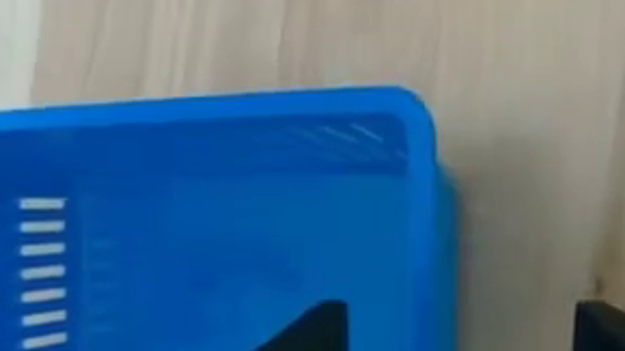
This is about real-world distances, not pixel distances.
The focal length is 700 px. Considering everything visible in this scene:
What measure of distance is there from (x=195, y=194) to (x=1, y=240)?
0.058m

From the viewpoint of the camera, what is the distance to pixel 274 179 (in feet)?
0.657

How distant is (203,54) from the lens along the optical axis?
21.4cm

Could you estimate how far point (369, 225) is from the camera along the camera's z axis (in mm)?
187

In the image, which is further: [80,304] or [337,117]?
[80,304]

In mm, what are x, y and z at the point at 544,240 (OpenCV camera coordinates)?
(57, 16, 166)

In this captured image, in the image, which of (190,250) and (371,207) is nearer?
(371,207)

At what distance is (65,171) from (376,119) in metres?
0.116

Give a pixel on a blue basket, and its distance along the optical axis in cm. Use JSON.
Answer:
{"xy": [156, 296], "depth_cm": 21.9}

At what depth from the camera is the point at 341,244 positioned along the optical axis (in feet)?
0.625

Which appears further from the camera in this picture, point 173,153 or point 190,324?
point 190,324

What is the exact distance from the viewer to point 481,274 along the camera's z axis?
0.173 metres

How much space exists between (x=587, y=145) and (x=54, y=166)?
14.3cm

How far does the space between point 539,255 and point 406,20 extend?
0.070 meters

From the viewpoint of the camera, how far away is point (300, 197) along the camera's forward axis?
19.7 cm

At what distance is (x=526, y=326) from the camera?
16.8cm

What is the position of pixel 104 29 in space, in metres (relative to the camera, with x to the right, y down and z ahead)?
(-0.065, -0.046, 0.233)

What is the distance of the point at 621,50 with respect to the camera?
0.159 metres
